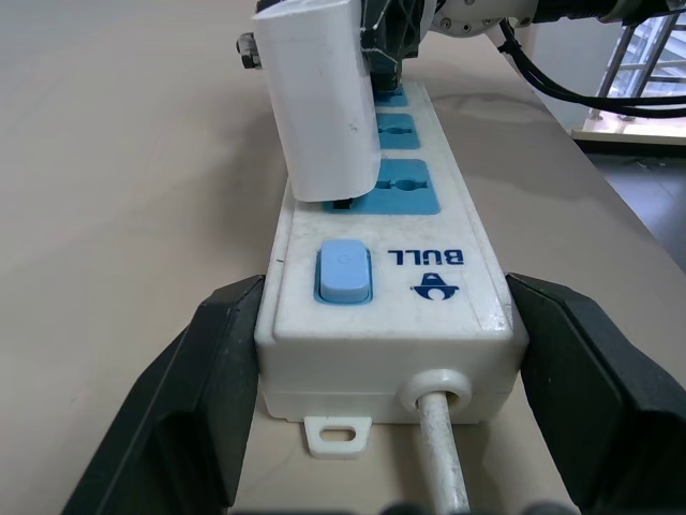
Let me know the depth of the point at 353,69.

9.2 cm

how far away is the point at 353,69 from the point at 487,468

9.7 cm

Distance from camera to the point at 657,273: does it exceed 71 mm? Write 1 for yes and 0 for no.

1

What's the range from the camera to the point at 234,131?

21.9 cm

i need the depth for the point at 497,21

23.5 cm

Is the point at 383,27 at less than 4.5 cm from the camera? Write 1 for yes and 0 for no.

0

